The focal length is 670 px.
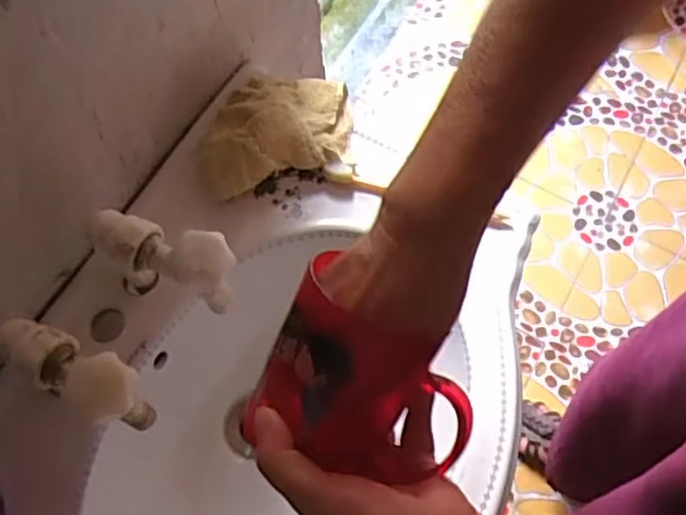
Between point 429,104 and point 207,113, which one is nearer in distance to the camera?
point 207,113

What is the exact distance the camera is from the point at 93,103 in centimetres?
54.1

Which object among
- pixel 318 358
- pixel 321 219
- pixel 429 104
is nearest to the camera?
pixel 318 358

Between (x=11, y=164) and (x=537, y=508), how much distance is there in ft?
3.289

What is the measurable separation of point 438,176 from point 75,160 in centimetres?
36.3

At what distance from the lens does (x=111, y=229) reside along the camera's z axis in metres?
0.524

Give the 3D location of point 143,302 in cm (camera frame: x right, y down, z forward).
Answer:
(-17.9, 4.1, 61.6)

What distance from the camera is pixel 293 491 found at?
32.5 centimetres

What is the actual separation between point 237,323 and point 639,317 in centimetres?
90.9

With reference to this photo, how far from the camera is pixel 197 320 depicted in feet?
2.055

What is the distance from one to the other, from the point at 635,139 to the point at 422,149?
125.3cm

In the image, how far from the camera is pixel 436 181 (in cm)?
30.5

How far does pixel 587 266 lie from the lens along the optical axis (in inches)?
51.34

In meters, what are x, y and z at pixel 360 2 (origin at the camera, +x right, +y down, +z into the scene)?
(0.043, -0.618, 1.634)

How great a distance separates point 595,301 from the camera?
1.283 m

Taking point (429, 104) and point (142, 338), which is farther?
point (429, 104)

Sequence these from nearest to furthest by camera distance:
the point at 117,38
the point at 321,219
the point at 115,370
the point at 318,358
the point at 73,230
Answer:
the point at 318,358 → the point at 115,370 → the point at 117,38 → the point at 73,230 → the point at 321,219

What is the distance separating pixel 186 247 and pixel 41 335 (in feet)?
0.405

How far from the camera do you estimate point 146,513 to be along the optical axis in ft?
1.857

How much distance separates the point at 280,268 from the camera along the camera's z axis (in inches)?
25.60

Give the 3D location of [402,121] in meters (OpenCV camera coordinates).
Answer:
(0.134, -0.303, 1.504)

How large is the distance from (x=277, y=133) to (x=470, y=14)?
1.050m

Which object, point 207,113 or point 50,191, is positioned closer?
point 50,191
